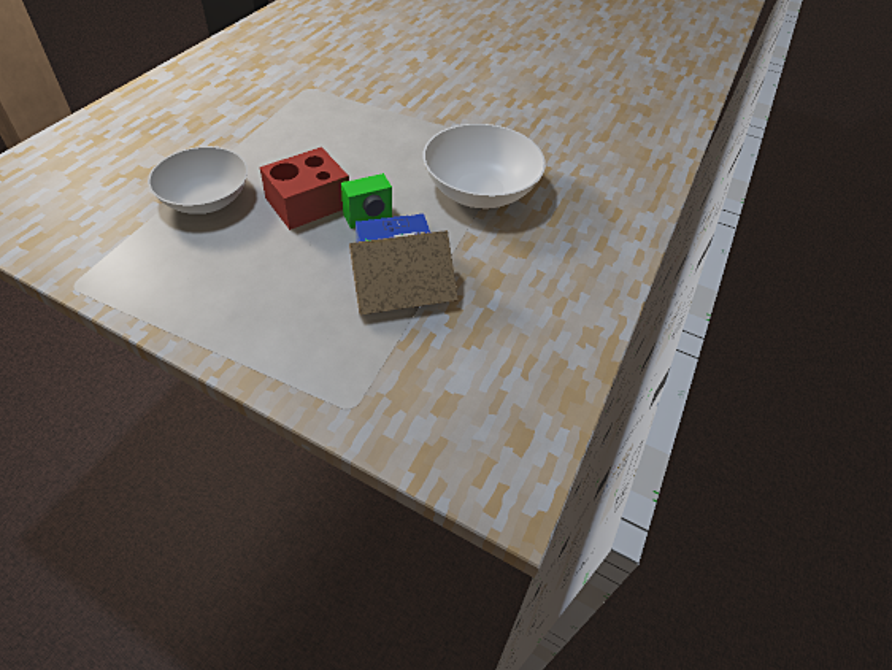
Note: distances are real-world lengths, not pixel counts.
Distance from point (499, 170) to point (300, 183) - 306 millimeters
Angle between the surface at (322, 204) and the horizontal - 90 degrees
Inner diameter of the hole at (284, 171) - 40 millimeters
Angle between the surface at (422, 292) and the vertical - 49 degrees
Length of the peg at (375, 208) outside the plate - 12 millimeters
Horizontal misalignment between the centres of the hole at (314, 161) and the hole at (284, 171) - 45 millimeters
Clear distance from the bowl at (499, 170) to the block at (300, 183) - 108 millimeters
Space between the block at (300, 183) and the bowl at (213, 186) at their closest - 19 millimeters
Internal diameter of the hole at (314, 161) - 27 millimeters
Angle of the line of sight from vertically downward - 39 degrees
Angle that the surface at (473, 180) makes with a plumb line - 89 degrees
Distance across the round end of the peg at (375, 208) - 28 millimeters
